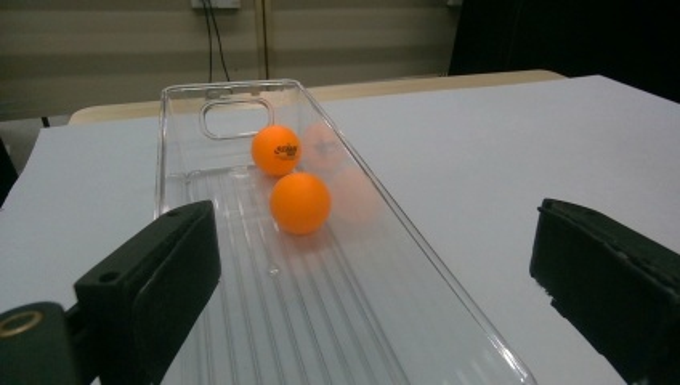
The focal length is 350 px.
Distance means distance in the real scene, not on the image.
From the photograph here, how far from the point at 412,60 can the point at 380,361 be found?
1790 mm

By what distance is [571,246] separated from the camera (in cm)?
7.2

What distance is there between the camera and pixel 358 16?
5.024 ft

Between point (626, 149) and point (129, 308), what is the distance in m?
0.484

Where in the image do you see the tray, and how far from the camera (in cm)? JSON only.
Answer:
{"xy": [241, 121], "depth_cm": 28.3}

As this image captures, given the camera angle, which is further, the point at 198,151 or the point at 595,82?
the point at 595,82

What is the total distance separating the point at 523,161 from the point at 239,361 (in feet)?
1.031

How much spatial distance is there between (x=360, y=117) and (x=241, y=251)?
0.743 feet

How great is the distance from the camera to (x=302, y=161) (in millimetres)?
298

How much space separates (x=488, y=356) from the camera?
0.575 ft

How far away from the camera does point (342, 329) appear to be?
187 millimetres

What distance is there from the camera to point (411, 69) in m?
1.787

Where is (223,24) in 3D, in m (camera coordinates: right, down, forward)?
(-0.449, -0.648, 1.335)

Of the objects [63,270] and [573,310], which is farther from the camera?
[63,270]

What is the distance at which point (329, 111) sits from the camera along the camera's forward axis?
1.325ft

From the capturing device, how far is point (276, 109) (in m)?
0.284

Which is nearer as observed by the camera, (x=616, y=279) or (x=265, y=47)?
(x=616, y=279)

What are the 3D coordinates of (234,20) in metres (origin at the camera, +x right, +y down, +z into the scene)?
(-0.408, -0.671, 1.343)
